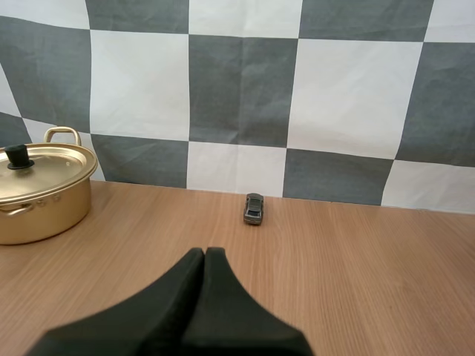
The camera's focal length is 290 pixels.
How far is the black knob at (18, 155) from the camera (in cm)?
36.9
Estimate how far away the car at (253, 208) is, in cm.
38.2
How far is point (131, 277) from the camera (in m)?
0.30
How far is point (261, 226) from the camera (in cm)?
39.5
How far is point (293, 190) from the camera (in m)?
0.47
